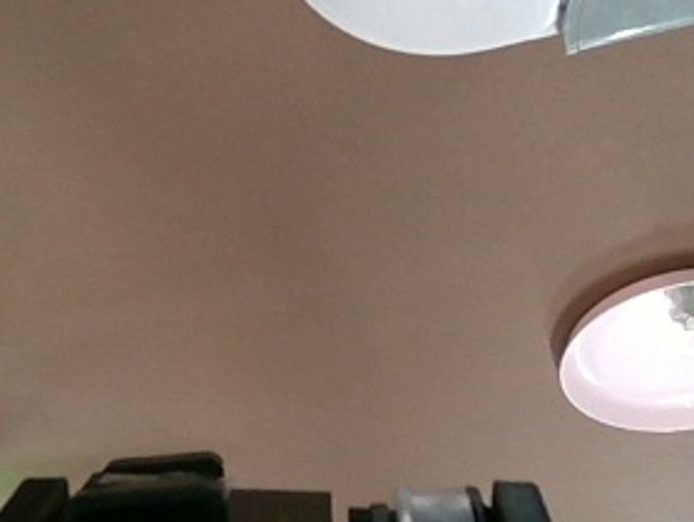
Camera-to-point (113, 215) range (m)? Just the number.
0.61
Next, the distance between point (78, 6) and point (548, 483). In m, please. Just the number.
0.60
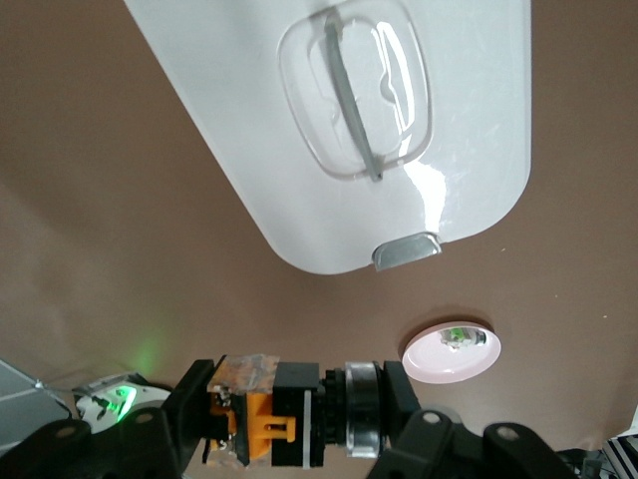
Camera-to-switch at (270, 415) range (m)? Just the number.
0.13
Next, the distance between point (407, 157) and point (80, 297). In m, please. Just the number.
0.56
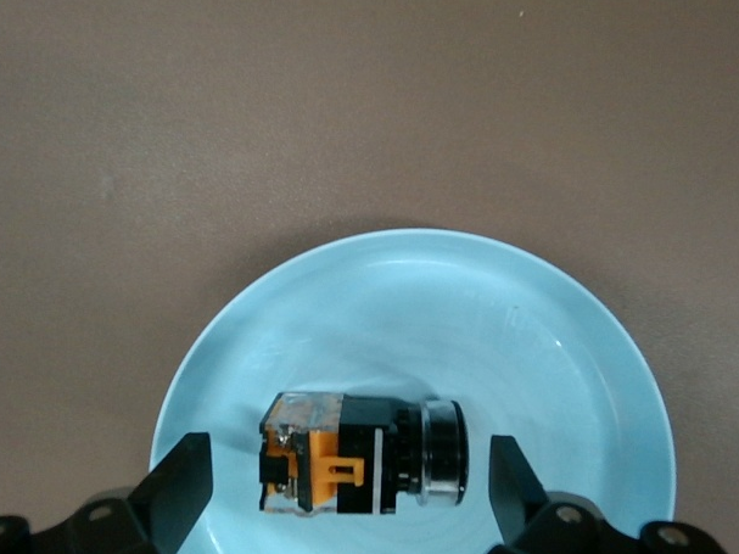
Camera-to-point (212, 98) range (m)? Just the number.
0.18
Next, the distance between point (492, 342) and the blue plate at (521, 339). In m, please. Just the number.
0.01
